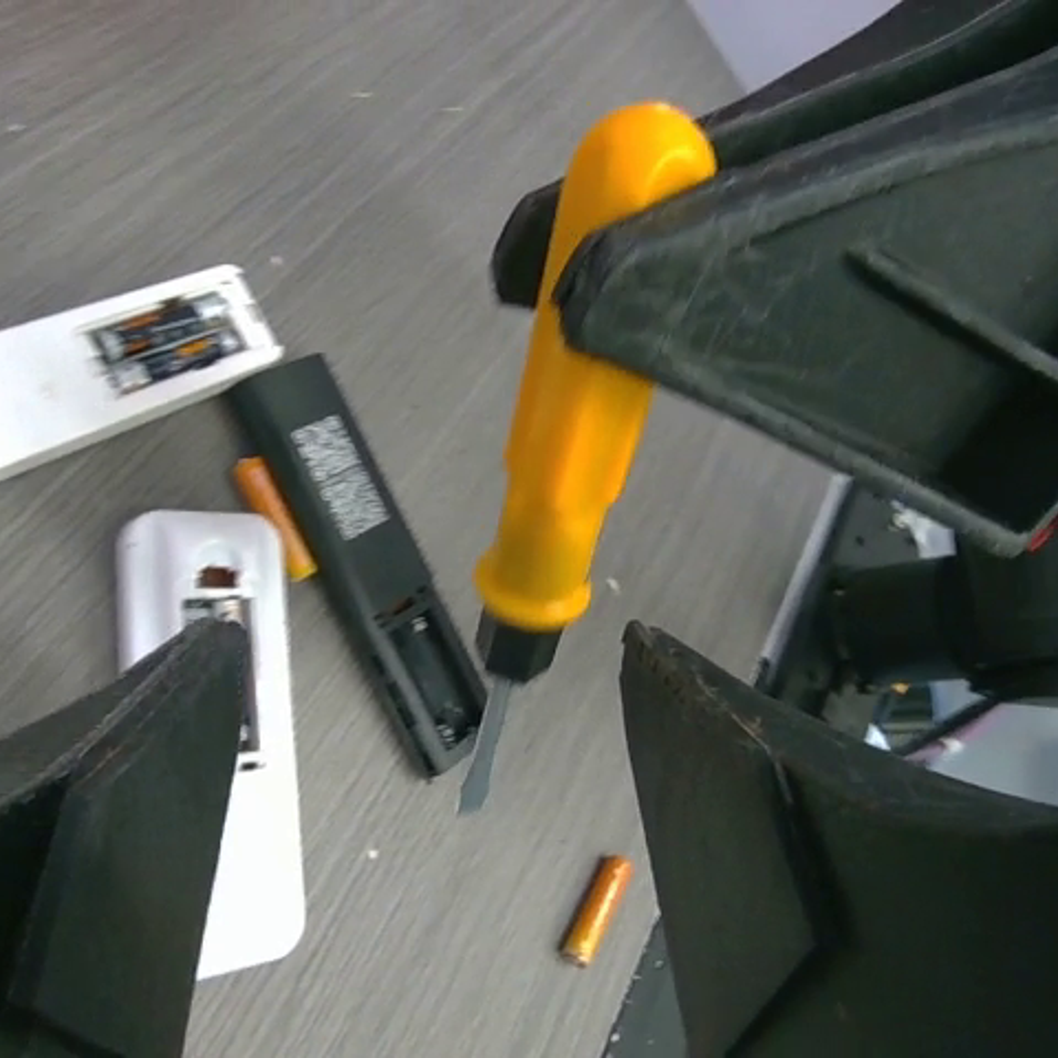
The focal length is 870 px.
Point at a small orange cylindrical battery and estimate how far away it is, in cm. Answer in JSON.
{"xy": [609, 887], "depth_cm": 33.5}
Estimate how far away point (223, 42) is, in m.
0.321
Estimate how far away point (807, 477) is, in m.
0.490
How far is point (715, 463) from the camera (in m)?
0.442
